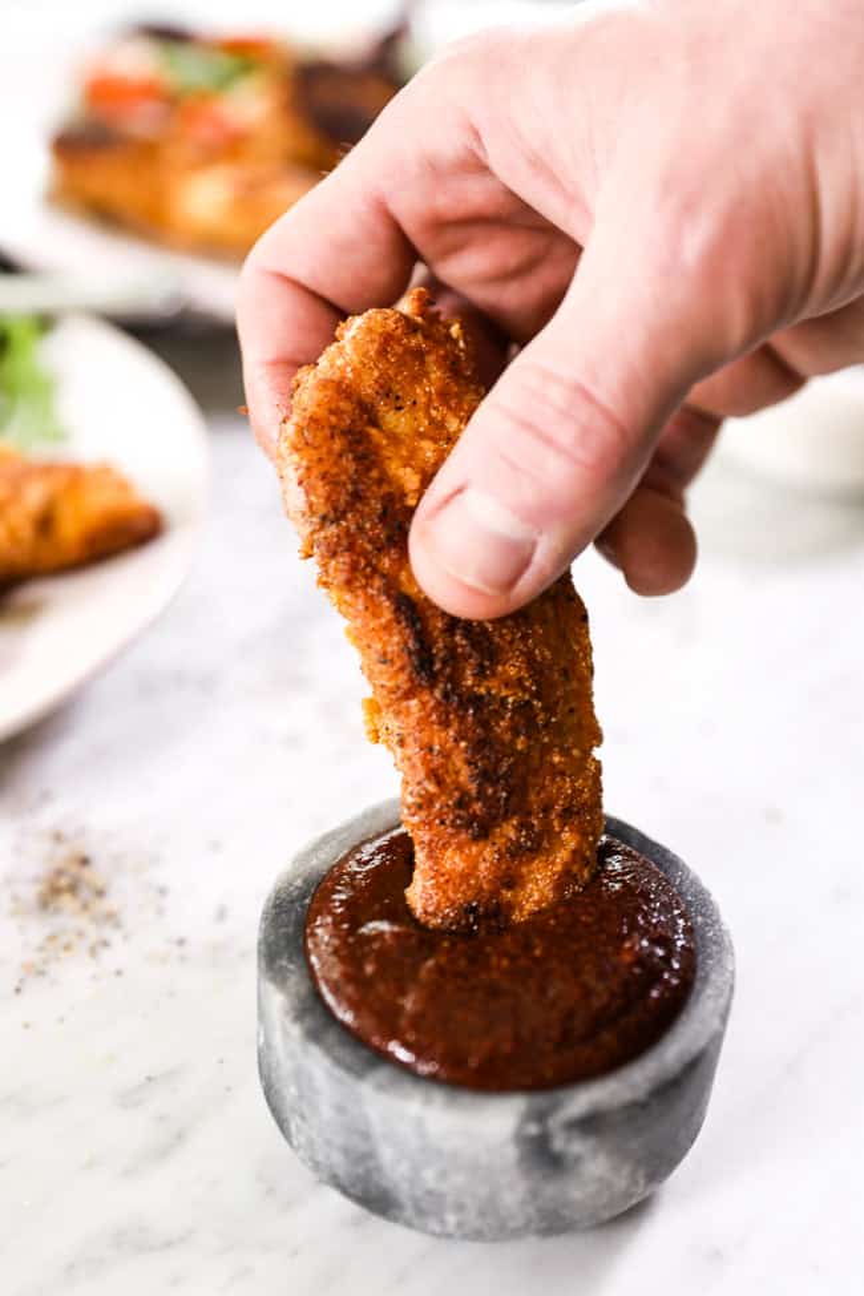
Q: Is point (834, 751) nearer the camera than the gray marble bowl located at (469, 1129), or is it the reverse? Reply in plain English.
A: It's the gray marble bowl located at (469, 1129).
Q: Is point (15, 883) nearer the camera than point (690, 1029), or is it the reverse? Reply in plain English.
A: It's point (690, 1029).
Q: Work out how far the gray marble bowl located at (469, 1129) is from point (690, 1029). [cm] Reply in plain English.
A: They're about 4 centimeters apart.
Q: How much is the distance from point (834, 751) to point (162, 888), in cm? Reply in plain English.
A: Around 17 centimeters.
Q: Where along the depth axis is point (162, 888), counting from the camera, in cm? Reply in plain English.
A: It's 48 centimeters away.
